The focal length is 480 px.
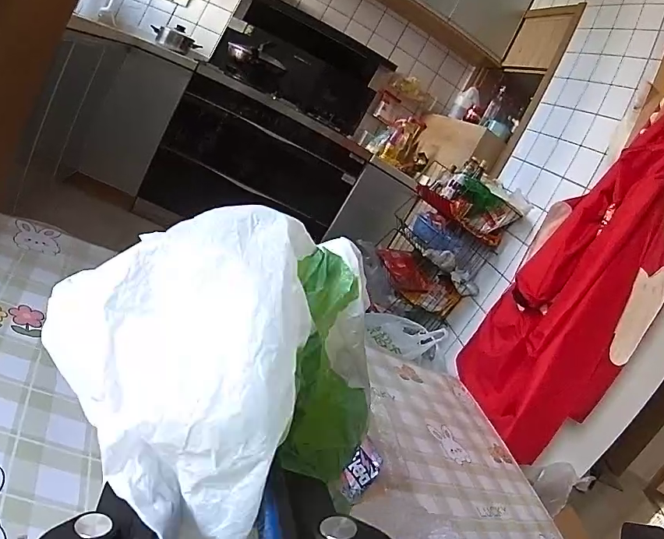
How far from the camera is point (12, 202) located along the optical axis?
130.3 cm

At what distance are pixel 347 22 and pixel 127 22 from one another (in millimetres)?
1242

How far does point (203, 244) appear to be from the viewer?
0.099 meters

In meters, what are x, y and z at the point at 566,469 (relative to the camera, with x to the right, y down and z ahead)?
(0.757, 0.572, 1.263)

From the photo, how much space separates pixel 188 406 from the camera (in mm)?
83

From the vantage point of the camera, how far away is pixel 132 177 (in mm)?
2114

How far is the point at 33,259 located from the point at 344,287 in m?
0.582

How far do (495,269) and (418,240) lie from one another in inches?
13.06

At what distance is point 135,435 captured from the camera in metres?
0.081

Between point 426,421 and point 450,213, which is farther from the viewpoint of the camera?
point 450,213

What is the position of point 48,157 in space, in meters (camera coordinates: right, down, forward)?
(-1.014, -0.440, 1.511)

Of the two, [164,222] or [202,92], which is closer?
[202,92]

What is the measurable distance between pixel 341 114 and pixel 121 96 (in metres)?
1.195

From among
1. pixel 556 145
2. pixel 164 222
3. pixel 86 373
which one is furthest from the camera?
pixel 164 222

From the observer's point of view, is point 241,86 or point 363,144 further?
point 363,144

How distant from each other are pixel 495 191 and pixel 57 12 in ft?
5.111

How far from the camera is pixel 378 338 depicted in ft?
5.292

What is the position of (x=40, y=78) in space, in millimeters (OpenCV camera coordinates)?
(-631, -461, 887)

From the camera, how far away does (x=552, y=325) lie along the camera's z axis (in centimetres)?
106.1

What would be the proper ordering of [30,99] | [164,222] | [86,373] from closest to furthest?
[86,373]
[30,99]
[164,222]

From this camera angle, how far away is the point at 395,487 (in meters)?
0.571

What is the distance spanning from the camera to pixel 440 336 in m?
1.769

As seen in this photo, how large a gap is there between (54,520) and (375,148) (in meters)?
2.420
